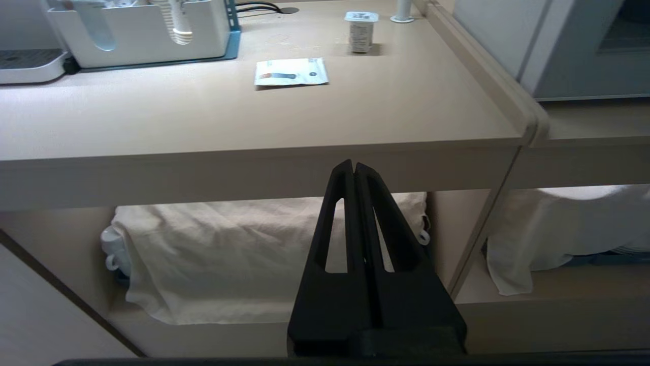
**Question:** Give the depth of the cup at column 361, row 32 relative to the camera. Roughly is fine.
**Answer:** 63 centimetres

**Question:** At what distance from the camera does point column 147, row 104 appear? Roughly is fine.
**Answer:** 53 centimetres

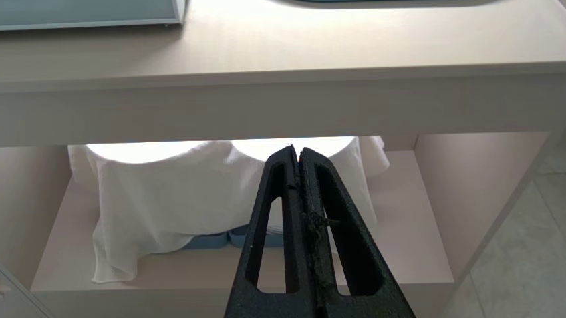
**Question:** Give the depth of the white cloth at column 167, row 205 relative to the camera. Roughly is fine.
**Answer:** 75 centimetres

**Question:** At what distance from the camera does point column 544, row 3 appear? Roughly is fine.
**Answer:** 53 centimetres

